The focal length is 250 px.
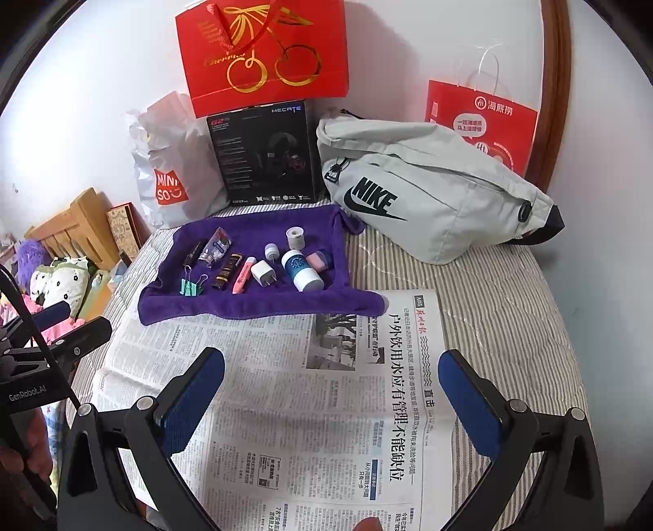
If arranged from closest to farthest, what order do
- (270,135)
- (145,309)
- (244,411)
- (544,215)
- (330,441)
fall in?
1. (330,441)
2. (244,411)
3. (544,215)
4. (145,309)
5. (270,135)

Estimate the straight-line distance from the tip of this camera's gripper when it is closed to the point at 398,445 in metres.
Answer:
0.183

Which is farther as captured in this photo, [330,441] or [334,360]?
[334,360]

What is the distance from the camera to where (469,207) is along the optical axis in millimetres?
291

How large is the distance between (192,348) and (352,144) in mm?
420

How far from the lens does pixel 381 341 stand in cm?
31.0

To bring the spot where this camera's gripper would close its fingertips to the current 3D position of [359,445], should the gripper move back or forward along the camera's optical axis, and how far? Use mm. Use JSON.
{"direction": "forward", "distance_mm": 93}

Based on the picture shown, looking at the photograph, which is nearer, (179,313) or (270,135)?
(179,313)

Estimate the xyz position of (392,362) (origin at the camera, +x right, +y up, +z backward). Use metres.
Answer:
(0.074, -0.104, -0.291)

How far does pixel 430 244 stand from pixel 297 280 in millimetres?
208

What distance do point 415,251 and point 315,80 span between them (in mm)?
342

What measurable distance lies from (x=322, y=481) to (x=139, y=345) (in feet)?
1.128

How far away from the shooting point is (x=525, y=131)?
0.330m

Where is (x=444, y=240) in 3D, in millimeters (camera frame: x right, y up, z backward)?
(168, 55, -345)

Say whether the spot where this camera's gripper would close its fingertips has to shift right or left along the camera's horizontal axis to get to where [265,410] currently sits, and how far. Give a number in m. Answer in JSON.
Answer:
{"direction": "left", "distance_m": 0.078}

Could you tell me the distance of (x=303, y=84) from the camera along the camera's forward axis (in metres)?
0.337

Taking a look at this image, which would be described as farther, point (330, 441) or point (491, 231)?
point (491, 231)

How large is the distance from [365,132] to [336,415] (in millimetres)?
415

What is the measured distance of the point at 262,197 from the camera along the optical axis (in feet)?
1.767

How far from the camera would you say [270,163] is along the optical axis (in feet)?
1.548

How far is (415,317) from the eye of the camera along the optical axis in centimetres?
32.2

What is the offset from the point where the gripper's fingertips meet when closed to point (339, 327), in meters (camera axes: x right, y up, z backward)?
(0.008, -0.030, -0.201)

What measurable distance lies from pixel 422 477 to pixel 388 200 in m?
0.385

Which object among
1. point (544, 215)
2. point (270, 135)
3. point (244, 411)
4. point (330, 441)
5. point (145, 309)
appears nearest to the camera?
point (330, 441)

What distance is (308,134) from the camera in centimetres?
42.4

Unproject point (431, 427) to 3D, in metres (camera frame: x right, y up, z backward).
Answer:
(0.110, -0.165, -0.226)

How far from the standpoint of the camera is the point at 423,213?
33.9 centimetres
